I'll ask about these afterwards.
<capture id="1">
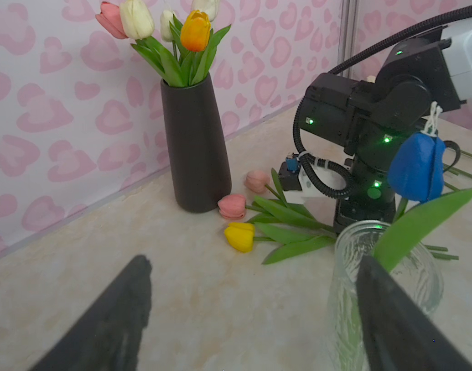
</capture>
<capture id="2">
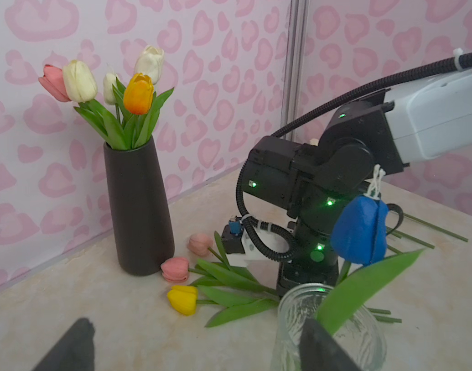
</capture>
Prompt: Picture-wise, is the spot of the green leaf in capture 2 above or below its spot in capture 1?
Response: below

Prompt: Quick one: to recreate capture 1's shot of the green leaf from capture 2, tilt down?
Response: yes

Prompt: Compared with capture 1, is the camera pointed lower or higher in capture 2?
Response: higher

